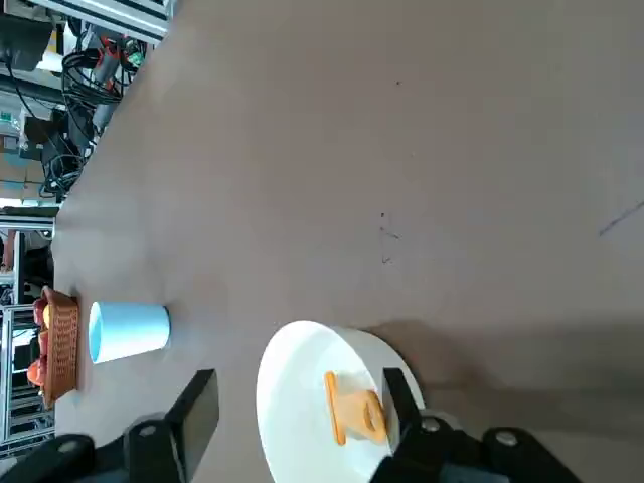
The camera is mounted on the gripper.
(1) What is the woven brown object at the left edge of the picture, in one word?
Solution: Basket
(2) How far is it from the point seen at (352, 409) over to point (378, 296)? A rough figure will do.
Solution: The distance is about 7 cm.
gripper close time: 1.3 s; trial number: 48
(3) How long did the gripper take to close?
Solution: 1.3 s
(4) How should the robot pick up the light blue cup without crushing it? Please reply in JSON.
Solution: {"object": "light blue cup", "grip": "close gently around the sides", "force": "light", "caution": "keep it level in case there is something inside"}
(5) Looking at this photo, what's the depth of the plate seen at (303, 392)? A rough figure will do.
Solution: I'd say 27 cm.
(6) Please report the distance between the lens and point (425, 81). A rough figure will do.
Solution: Estimated at 23 cm.
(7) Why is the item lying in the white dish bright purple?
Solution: It isn't purple; the item in the white dish is orange.
